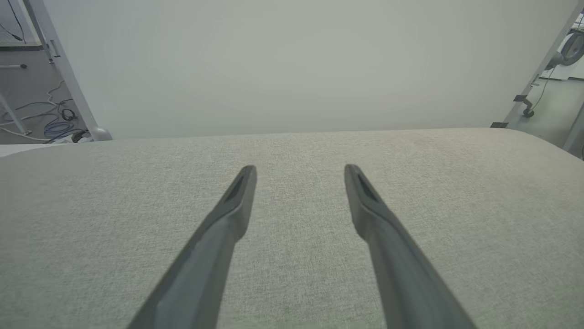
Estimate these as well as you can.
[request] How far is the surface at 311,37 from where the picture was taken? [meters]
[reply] 0.483 m
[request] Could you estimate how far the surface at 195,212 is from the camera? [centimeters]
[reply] 22.3 cm
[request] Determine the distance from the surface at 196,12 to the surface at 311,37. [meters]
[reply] 0.238 m
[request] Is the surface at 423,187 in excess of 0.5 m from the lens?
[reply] no
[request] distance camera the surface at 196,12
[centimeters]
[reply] 43.2 cm
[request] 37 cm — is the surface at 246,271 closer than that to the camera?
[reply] yes
